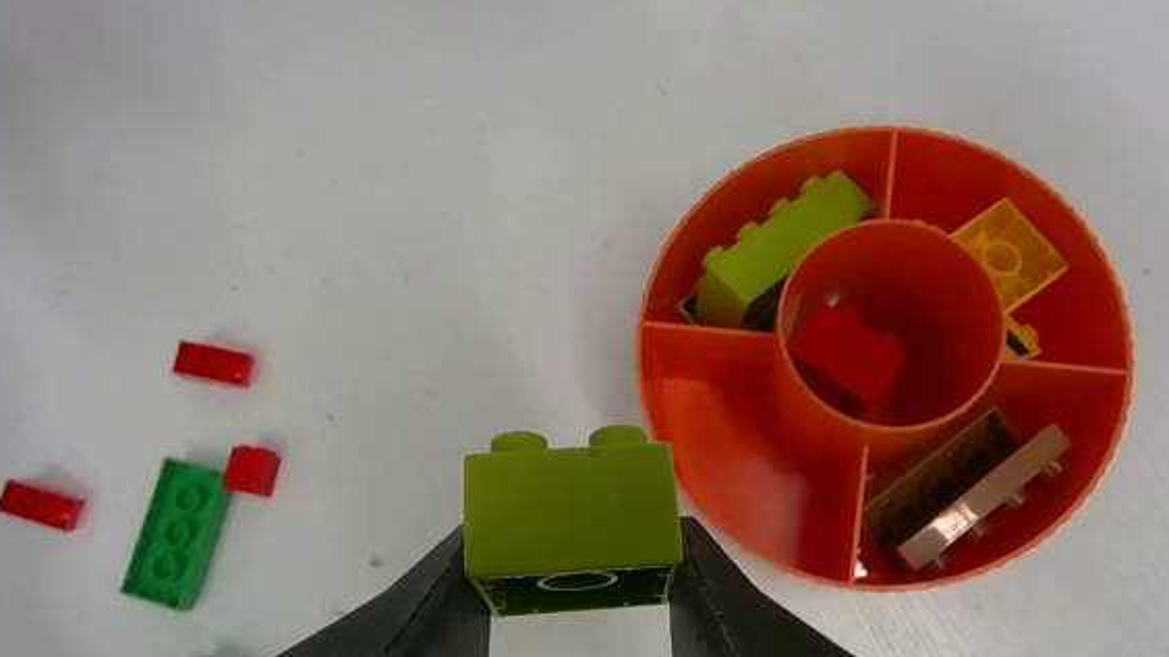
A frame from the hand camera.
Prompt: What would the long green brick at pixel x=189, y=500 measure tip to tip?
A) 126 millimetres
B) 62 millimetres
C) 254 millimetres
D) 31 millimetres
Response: B

